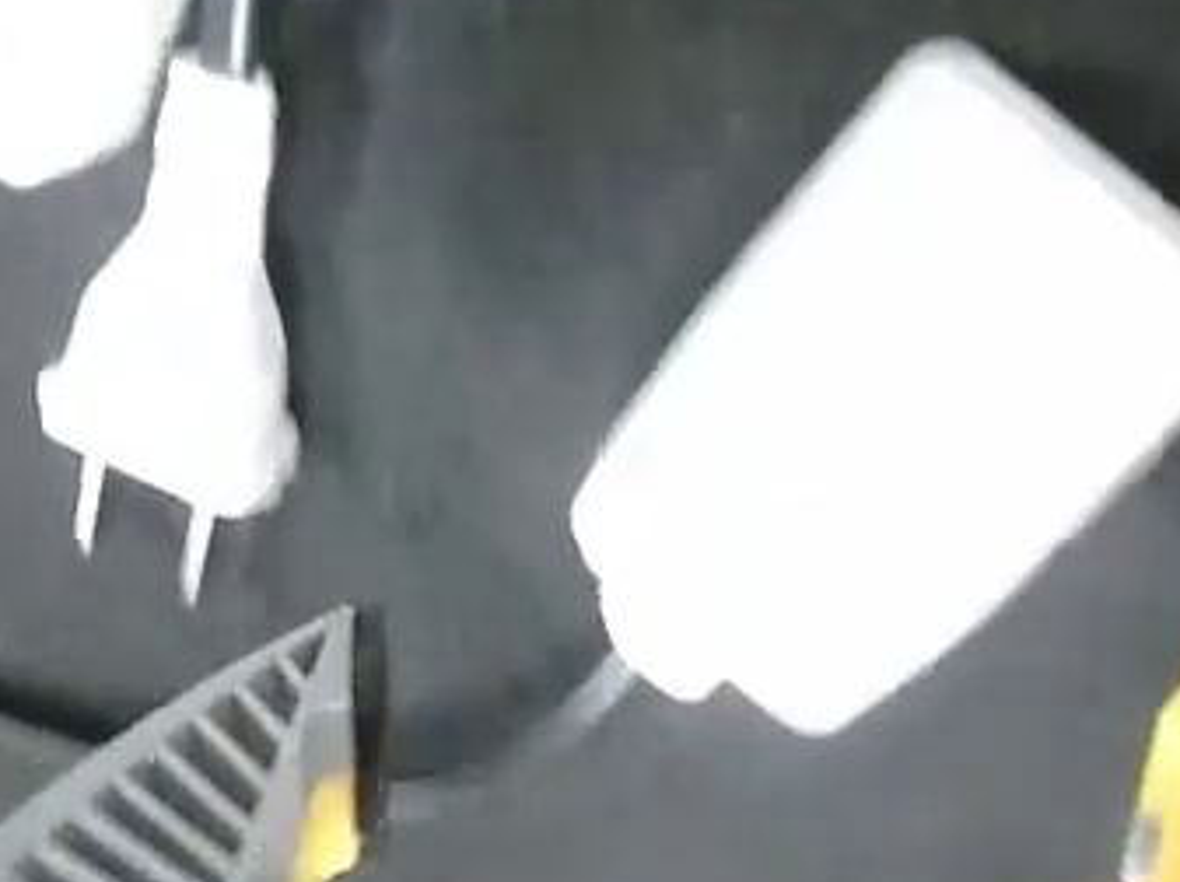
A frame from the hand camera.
1. Measure how far the white socket block at (x=912, y=446) and the two-prong plug at (x=180, y=337) are from each other. Roughly is fine.
3 in
2. Does the white socket block at (x=912, y=446) have a width larger than 0.58 in?
Yes
3. Is the white socket block at (x=912, y=446) farther from the camera than the two-prong plug at (x=180, y=337), or is it the other way around?
The two-prong plug
